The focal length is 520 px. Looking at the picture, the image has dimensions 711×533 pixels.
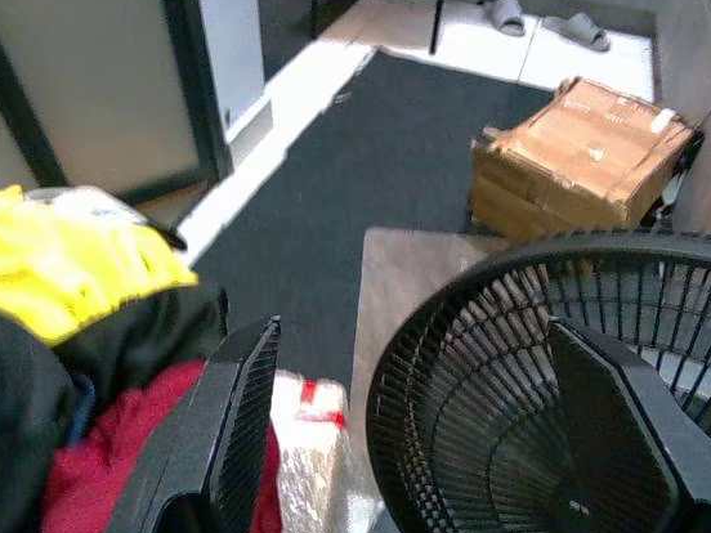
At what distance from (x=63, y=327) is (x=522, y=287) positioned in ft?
0.786

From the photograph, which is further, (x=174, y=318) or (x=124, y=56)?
(x=124, y=56)

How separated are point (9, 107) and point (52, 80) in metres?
0.075

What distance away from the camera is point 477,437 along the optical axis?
0.326m

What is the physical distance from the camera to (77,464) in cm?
22.9

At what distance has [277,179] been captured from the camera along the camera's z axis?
110.5 cm

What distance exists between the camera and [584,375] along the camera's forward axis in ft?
0.311

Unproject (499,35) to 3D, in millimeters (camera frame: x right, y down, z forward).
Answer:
(434, -698, 1554)

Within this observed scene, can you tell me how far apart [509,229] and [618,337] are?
2.463 feet

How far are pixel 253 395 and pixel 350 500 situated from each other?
1.943 ft

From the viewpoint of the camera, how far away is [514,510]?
0.332 m

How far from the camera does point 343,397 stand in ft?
1.987

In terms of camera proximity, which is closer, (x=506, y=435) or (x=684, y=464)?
(x=684, y=464)

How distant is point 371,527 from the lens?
2.130 ft

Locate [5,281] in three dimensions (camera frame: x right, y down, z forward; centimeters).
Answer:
(-18.9, 0.8, 28.4)

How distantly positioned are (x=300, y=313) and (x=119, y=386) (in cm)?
63.2

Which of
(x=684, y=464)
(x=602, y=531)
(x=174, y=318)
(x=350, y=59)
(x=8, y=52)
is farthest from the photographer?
(x=350, y=59)

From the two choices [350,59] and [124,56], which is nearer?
[124,56]

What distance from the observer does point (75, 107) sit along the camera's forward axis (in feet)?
2.810

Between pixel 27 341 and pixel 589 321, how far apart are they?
0.273 meters

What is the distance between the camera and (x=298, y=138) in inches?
47.11

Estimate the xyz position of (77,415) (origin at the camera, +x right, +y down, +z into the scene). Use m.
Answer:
(-0.128, 0.069, 0.241)

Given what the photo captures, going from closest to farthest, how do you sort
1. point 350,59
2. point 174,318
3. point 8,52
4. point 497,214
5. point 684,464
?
point 684,464 → point 174,318 → point 8,52 → point 497,214 → point 350,59
